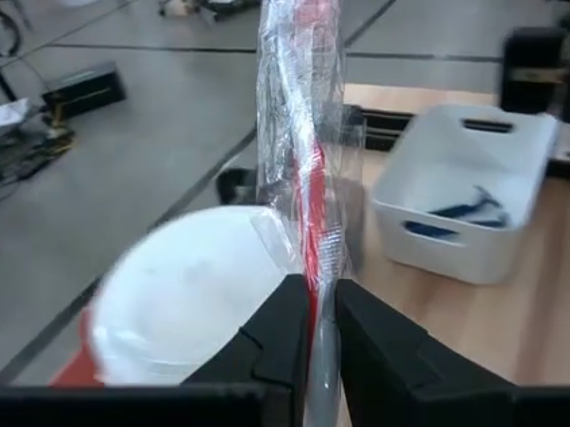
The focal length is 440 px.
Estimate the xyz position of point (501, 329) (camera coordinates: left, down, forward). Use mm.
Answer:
(-184, 98, 368)

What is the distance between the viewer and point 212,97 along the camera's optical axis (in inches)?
109.72

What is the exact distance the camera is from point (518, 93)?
332mm

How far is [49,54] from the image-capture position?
4.05 m

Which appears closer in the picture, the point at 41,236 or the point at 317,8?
the point at 317,8

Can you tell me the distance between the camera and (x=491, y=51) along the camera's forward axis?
255.3cm

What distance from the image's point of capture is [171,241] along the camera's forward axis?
8.11 inches

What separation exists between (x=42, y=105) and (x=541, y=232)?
10.533 ft

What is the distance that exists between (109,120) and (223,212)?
291.2 cm

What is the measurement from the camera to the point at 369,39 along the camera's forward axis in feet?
9.89

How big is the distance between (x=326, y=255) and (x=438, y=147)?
0.46 m

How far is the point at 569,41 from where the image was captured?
0.980 feet

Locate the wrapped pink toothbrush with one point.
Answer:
[310,175]

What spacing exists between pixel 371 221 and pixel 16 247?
2.02m

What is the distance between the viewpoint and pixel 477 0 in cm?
317.2

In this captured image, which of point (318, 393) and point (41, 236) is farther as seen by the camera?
point (41, 236)

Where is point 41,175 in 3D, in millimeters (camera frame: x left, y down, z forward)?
(1392, -215, 2465)
